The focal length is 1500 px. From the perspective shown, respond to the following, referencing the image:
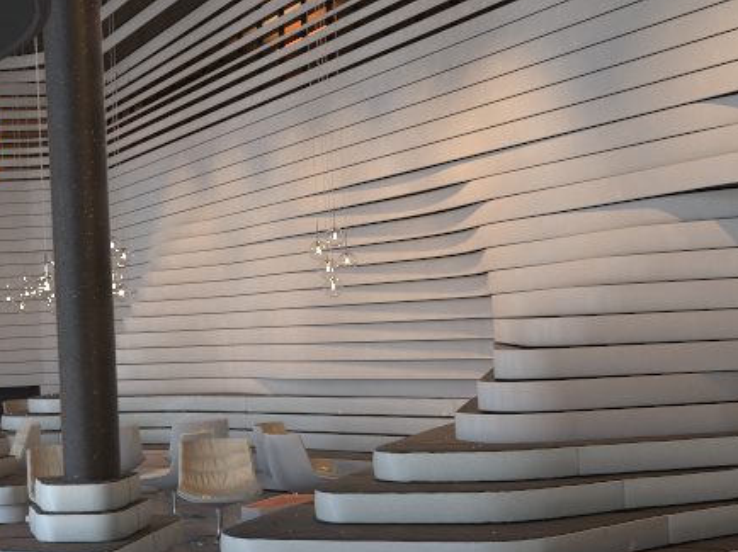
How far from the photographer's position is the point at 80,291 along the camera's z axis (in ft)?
30.7

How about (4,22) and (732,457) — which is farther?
(732,457)

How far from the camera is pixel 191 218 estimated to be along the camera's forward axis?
17.7m

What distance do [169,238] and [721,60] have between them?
998 centimetres

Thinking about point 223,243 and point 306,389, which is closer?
point 306,389

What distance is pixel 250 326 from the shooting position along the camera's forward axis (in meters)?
16.1

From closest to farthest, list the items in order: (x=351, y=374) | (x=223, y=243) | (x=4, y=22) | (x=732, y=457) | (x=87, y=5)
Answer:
1. (x=4, y=22)
2. (x=732, y=457)
3. (x=87, y=5)
4. (x=351, y=374)
5. (x=223, y=243)

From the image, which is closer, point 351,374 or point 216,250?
point 351,374

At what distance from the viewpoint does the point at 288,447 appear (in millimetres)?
12045

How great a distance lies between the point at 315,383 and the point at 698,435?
6.77 meters

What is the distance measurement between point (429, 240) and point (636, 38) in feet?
11.9

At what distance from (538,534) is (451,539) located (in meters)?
0.44

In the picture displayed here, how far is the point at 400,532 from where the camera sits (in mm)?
7805

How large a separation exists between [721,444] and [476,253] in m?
3.90

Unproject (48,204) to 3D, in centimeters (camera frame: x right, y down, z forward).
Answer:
(-469, -105, 2161)

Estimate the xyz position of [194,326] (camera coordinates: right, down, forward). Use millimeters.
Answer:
(-1964, 577, 16829)

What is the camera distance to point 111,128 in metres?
20.9

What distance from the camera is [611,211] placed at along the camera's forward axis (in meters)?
10.2

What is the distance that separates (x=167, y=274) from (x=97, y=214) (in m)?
7.98

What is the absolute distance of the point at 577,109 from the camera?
34.6ft

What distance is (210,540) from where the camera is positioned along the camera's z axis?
37.5ft

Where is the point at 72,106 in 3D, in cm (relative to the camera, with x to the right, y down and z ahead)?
(-188, -109, 941)

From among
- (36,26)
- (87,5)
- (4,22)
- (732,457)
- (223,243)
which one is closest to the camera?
(36,26)
